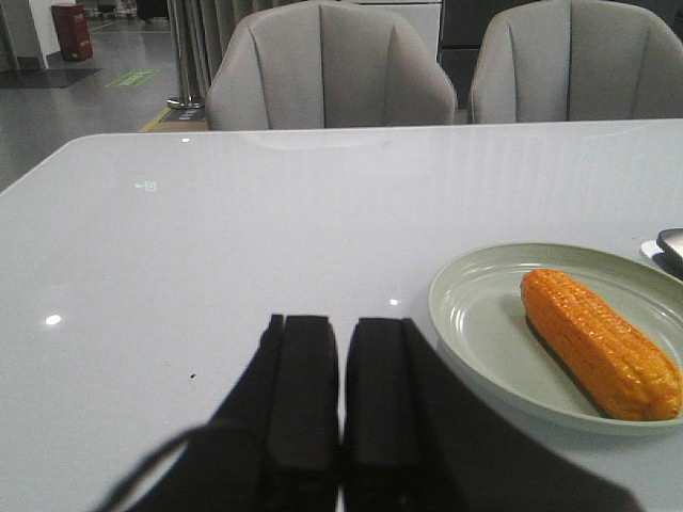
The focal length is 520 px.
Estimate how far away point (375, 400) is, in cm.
8.8
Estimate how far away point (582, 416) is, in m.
0.277
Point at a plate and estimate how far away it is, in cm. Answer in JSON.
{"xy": [477, 314], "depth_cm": 39.2}
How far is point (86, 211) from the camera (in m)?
0.588
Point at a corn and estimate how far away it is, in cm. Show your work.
Location: (626, 373)
Endpoints: (573, 372), (625, 320)
Apparent span = sqrt((625 - 573)^2 + (372 - 320)^2) = 74 px
True span ≈ 4.5 cm
Depth = focal length * true span / apparent span = 520 * 4.5 / 74 = 31.6 cm
